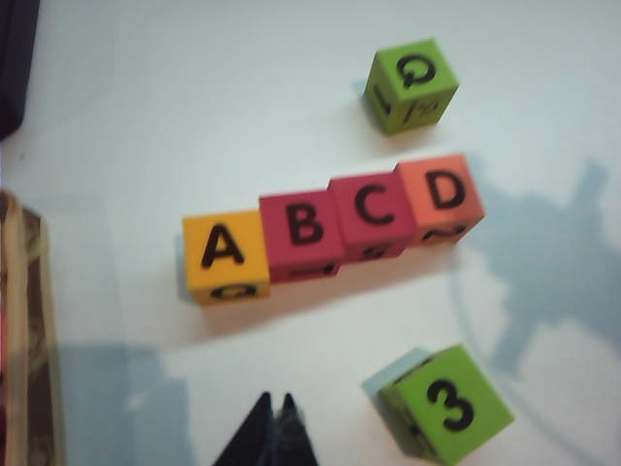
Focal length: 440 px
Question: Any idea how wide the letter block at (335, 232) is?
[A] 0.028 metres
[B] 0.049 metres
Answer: [B]

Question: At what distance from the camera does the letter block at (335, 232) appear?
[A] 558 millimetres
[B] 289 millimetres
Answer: [B]

